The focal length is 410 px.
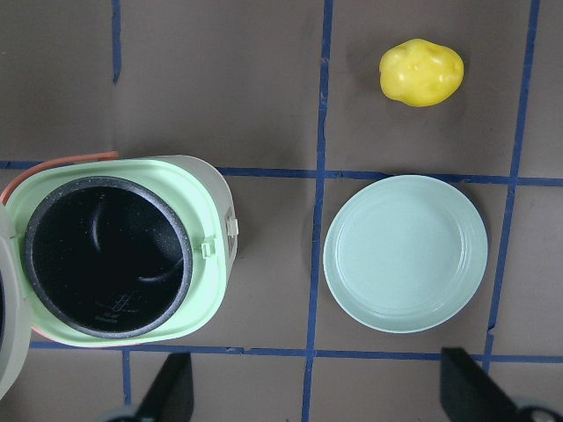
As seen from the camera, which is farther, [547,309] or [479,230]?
[547,309]

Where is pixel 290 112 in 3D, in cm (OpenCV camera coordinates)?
(0.5, -11.5, 49.0)

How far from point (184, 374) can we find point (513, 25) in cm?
52.3

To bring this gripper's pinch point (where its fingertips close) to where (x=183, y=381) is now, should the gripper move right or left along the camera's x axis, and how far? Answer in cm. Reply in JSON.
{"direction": "left", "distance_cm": 4.5}

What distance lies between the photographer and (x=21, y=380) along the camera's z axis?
21.85 inches

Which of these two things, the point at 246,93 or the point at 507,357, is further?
the point at 507,357

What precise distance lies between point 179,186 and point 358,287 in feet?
0.932

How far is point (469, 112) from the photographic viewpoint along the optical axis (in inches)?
19.27

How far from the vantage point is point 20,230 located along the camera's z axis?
0.354 m

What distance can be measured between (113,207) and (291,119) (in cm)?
23.0

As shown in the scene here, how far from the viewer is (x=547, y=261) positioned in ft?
1.721

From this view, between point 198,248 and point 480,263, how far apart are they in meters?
0.357

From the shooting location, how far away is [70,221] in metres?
0.398

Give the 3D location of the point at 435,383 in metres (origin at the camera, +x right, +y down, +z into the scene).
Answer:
(0.204, 0.241, 0.558)

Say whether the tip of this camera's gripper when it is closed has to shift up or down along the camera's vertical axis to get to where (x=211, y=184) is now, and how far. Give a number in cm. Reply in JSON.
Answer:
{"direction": "up", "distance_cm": 8.2}

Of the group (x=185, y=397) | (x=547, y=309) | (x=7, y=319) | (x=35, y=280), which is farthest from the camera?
(x=547, y=309)

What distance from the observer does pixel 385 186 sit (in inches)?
19.25

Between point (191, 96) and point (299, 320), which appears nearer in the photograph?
point (191, 96)

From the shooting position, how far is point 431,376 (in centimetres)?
55.6

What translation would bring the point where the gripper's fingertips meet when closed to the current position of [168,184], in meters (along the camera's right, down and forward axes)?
(-0.107, -0.080, 0.171)

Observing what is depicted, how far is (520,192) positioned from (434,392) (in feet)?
0.964

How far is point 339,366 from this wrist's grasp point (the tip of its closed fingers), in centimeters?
42.7

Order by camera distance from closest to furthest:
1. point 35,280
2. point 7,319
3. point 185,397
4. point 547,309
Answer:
1. point 185,397
2. point 7,319
3. point 35,280
4. point 547,309

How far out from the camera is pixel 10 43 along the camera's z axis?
472mm

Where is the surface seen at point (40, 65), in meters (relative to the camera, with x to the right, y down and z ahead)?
(-0.290, -0.169, 0.477)

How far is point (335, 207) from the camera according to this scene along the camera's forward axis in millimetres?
512

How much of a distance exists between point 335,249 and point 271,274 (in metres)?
0.091
